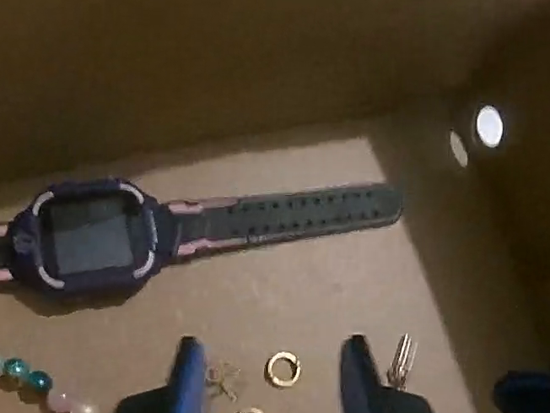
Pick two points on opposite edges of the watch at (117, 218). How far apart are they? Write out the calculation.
Real size: about 4.0 cm
Opposite edges: (114, 178), (124, 290)
Size in the image = sqrt((124 - 114)^2 + (290 - 178)^2) = 112 px
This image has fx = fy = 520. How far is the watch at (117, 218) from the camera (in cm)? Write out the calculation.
Depth = focal length * real size / size in the image = 520 * 4.0 / 112 = 18.6 cm
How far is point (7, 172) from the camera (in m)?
0.17
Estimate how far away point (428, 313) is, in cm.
22.1
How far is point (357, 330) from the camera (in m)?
0.21
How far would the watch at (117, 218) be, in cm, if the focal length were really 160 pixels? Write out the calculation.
Depth = focal length * real size / size in the image = 160 * 4.0 / 112 = 5.7 cm
